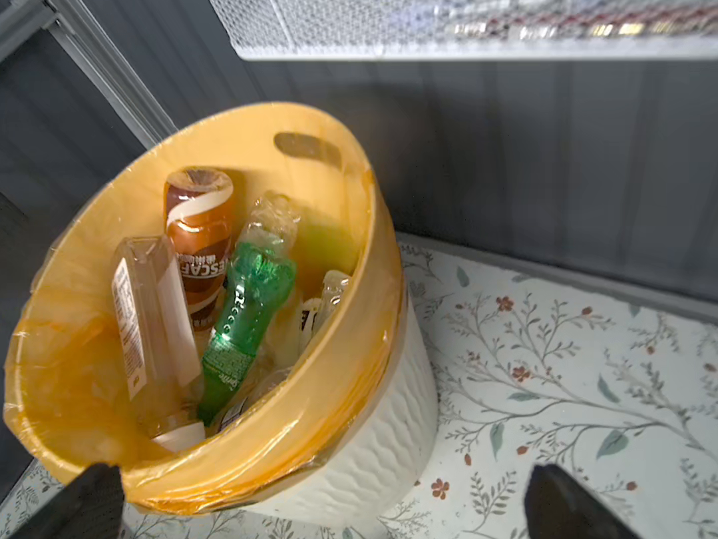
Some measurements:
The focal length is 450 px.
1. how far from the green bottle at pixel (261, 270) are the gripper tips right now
~10.4 inches
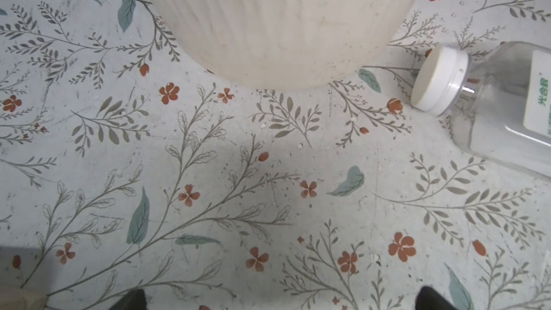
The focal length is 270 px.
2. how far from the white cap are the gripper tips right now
~5.9 inches
